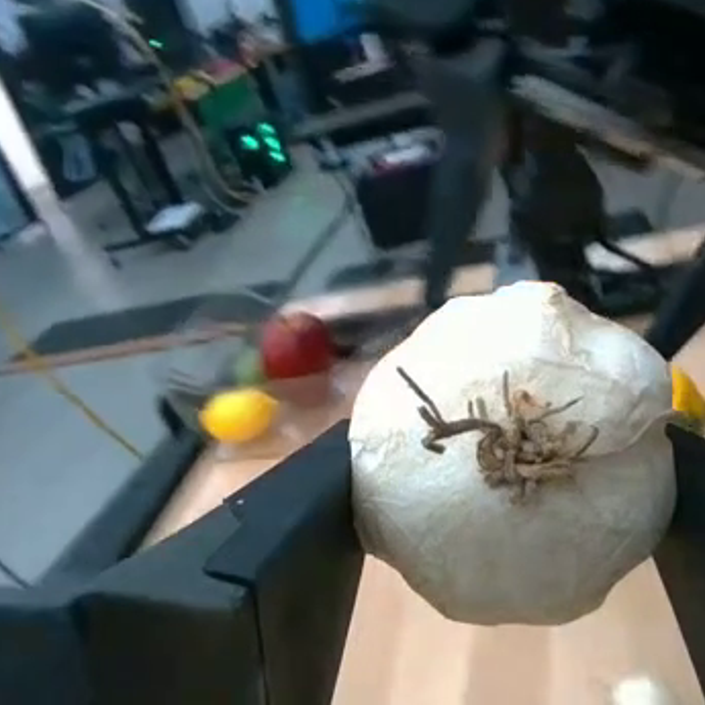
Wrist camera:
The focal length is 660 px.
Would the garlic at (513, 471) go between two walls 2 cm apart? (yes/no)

No

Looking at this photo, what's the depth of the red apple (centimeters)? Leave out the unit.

63.7

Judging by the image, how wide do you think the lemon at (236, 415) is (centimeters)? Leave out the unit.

4.9

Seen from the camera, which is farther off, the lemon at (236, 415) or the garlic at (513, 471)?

lemon

